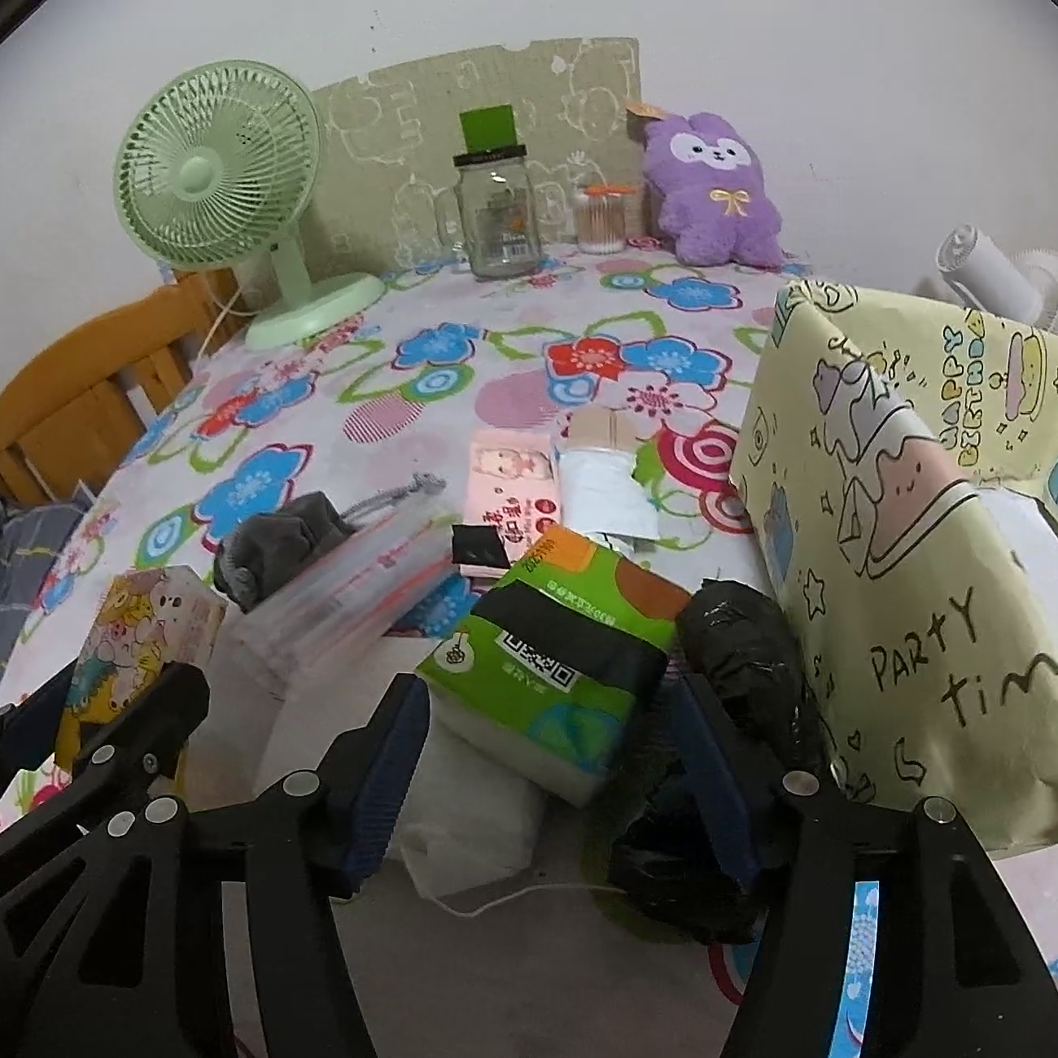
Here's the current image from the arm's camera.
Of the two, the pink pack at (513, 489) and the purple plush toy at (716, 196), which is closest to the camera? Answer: the pink pack
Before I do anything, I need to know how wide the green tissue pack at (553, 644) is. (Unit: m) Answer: 0.052 m
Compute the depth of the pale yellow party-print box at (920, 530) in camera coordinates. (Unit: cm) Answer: 7.3 cm
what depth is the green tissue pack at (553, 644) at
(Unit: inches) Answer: 5.2 in
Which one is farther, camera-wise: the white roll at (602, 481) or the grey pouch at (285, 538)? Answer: the white roll
